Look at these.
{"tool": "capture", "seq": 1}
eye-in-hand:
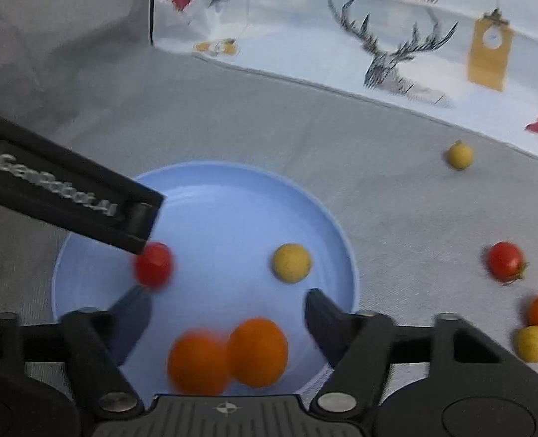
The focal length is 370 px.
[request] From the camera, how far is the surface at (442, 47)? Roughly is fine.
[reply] 46 cm from the camera.
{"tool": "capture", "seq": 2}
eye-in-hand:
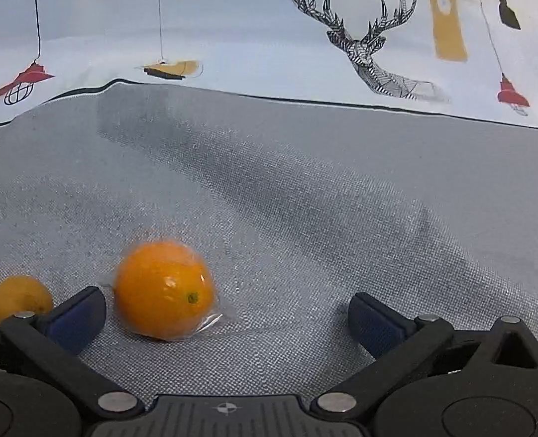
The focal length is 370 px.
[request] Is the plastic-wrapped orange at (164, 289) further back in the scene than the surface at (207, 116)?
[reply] no
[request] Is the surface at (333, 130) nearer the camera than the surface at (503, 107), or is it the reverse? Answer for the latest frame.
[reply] I'd say the surface at (333, 130).
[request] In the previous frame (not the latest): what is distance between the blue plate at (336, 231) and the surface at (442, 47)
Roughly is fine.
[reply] It comes to 38 cm.
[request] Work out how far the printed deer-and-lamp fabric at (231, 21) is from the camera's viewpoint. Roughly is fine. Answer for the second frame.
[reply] It's about 35 cm away.
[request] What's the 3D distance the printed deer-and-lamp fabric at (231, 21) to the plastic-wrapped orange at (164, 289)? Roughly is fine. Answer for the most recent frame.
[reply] I'd say 33 cm.
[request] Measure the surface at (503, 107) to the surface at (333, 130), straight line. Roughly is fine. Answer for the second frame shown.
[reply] My estimate is 32 cm.
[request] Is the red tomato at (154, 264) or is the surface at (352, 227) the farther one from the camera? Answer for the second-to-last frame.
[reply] The surface at (352, 227) is farther.
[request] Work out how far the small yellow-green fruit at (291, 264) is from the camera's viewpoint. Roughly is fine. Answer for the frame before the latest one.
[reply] Around 24 cm.
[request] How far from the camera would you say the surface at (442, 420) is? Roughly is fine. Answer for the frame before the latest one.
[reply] Maybe 5 cm.
